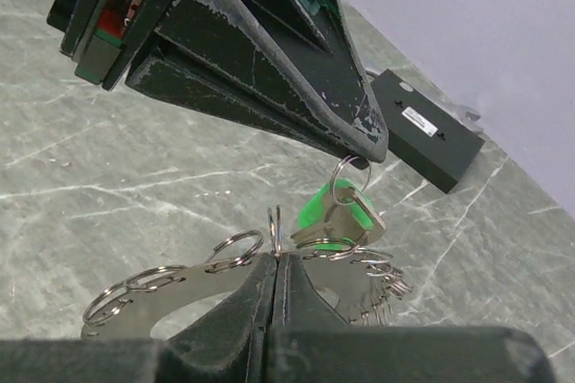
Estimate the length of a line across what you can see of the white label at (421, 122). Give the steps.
Physical size ≈ 4.7 cm
Edges: (404, 109), (435, 133)
Apparent size = sqrt((435 - 404)^2 + (133 - 109)^2) = 39 px
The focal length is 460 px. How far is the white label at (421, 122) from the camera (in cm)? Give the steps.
Depth = focal length * physical size / apparent size = 460 * 4.7 / 39 = 55.4 cm
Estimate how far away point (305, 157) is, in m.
0.50
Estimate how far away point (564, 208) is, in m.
0.60
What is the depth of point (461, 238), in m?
0.51
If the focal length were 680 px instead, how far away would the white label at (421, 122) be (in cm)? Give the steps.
Depth = focal length * physical size / apparent size = 680 * 4.7 / 39 = 81.9 cm
